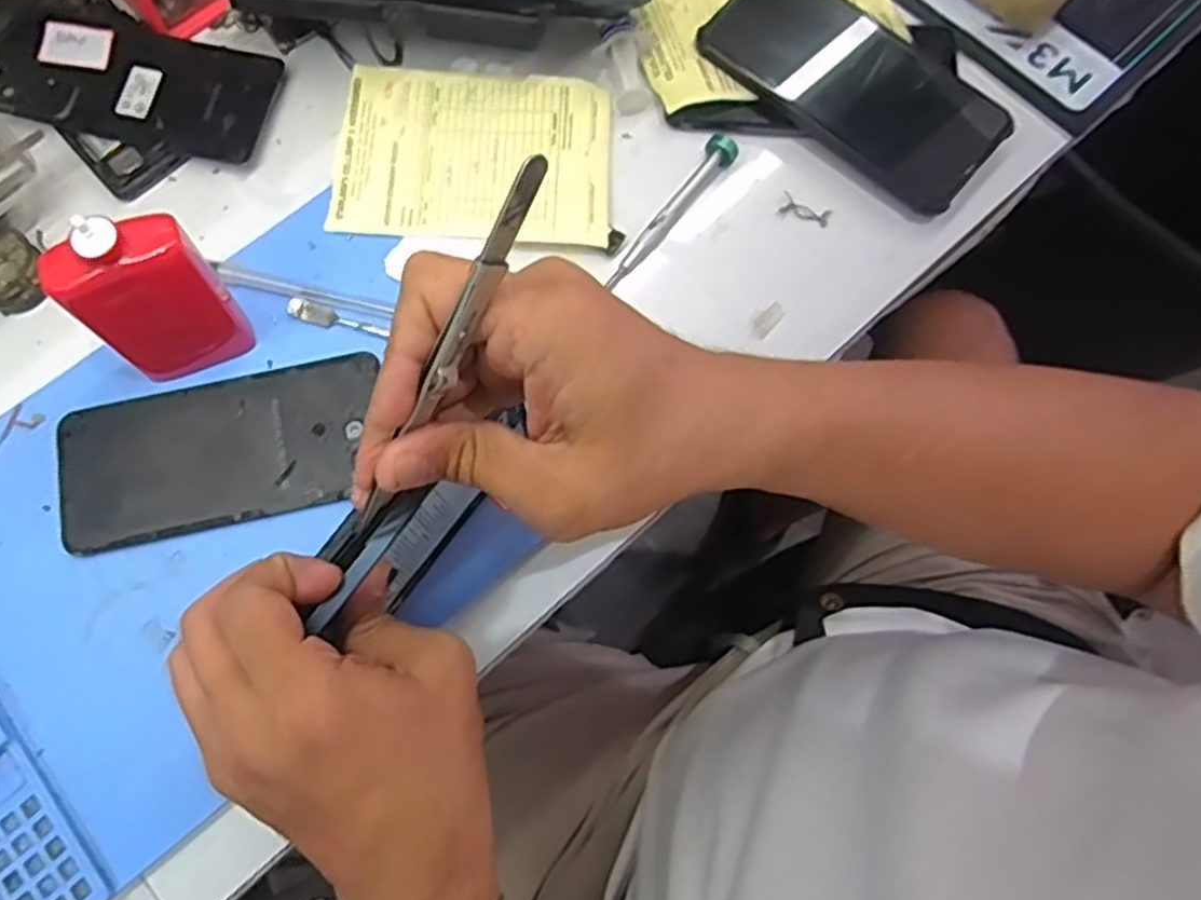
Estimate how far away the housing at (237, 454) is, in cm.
38.9
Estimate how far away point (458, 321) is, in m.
0.25
